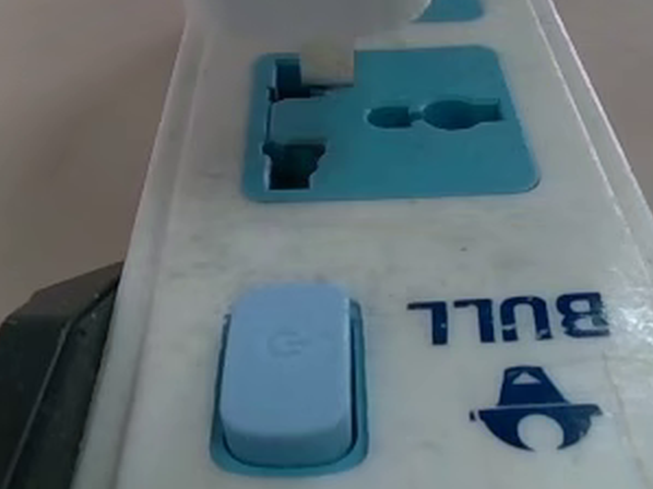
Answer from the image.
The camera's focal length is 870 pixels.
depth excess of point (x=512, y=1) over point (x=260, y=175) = 3.3 cm
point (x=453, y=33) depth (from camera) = 12.2 cm
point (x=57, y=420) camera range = 6.9 cm
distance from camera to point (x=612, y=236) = 8.7 cm
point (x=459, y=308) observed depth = 8.0 cm
